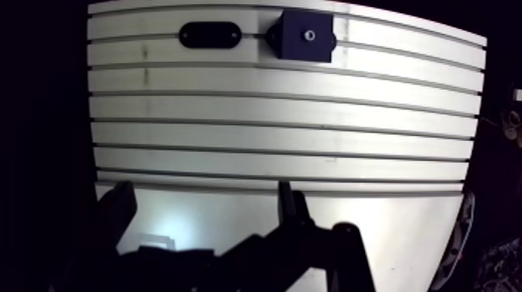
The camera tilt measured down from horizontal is 75°.
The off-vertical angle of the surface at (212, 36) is 87°.
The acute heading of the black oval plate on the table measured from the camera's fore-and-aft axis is 83°.
